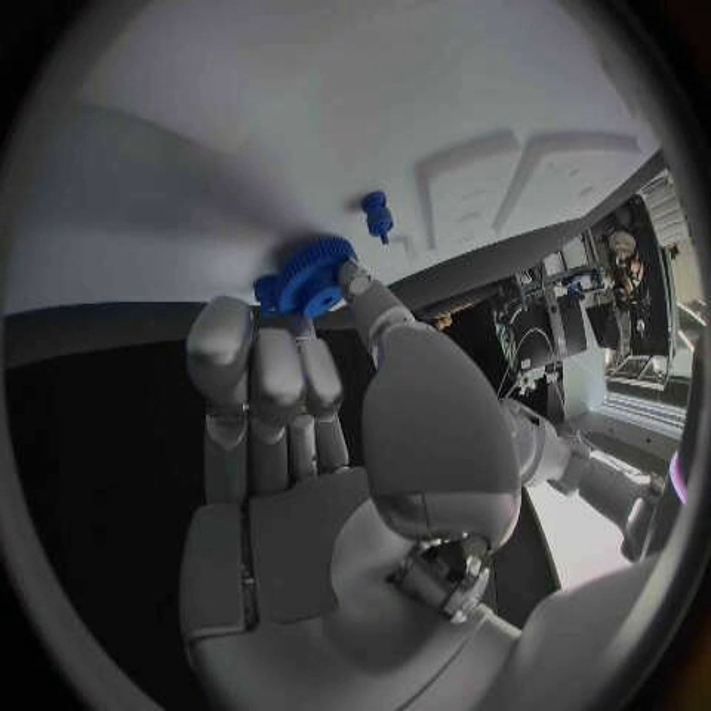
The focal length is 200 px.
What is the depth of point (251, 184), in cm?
6.2
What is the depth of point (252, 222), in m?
0.082
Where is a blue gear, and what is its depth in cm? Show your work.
Location: (307, 285)
Opposite edges: (269, 313), (353, 250)
Apparent size = sqrt((353 - 269)**2 + (313 - 250)**2) = 105 px
Physical size ~ 7.1 cm
Distance from the camera = focal length * physical size / apparent size = 200 * 7.1 / 105 = 13.5 cm
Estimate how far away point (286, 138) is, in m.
0.050
